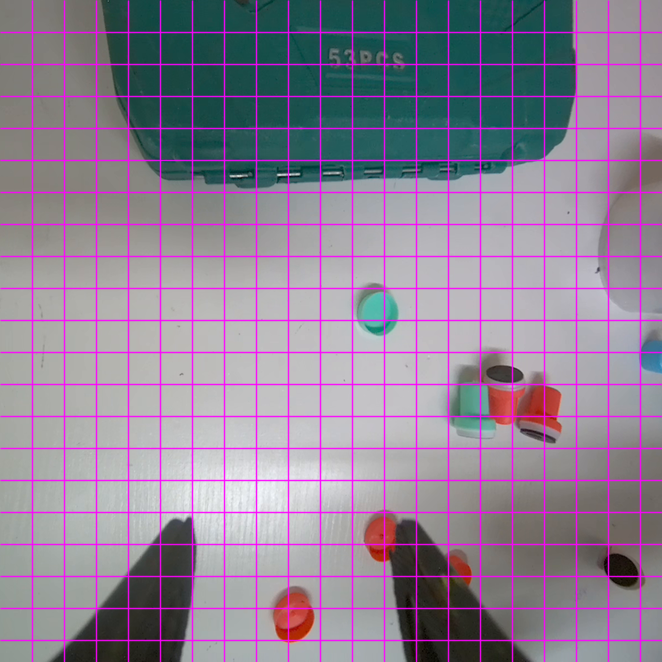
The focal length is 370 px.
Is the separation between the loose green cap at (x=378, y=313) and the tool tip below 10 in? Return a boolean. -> true
